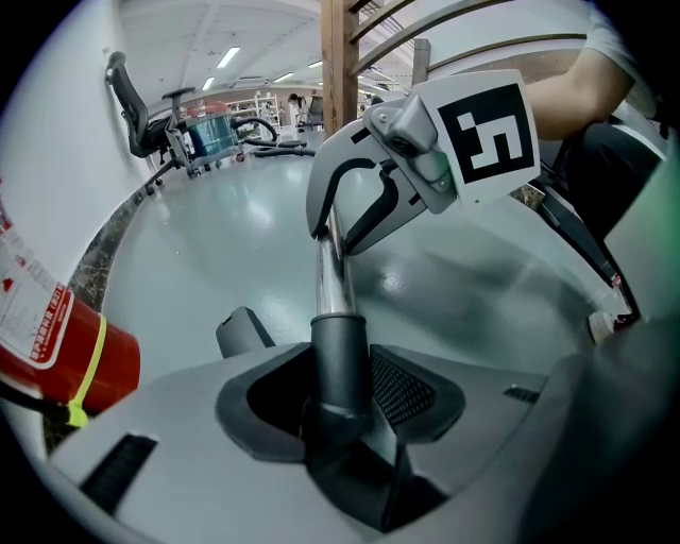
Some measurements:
What's the 3D distance the spot at pixel (391, 403) to the spot at pixel (479, 223)? Answer: I'd say 0.456m.
Estimate how far from the lens the spot at pixel (275, 292) is. Answer: Roughly 0.193m from the viewpoint.
I'd like the distance from the camera to the spot at pixel (253, 327). Answer: 0.131m.
Camera distance of the spot at pixel (397, 269)? Answer: The spot at pixel (397, 269) sits about 0.222m away.
